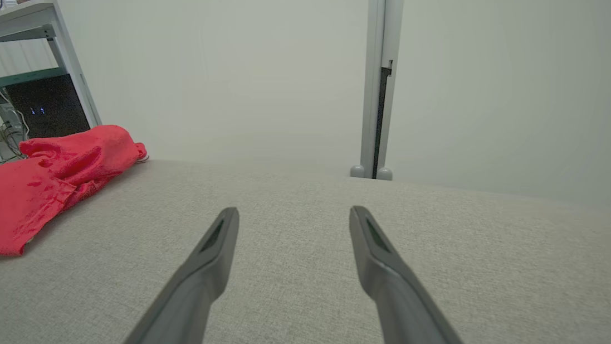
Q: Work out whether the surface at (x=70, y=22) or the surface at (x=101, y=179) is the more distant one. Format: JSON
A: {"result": "surface at (x=70, y=22)"}
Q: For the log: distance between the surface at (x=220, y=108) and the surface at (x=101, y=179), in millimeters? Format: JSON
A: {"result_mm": 477}
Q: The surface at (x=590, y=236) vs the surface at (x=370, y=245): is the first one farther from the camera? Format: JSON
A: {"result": true}
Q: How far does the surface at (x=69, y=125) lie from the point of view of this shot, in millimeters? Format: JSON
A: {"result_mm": 1867}
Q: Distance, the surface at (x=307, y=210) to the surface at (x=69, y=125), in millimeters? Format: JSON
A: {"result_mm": 2321}
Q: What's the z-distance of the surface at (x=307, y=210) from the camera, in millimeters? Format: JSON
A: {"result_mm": 336}
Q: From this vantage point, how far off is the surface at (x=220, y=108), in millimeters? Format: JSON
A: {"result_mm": 845}
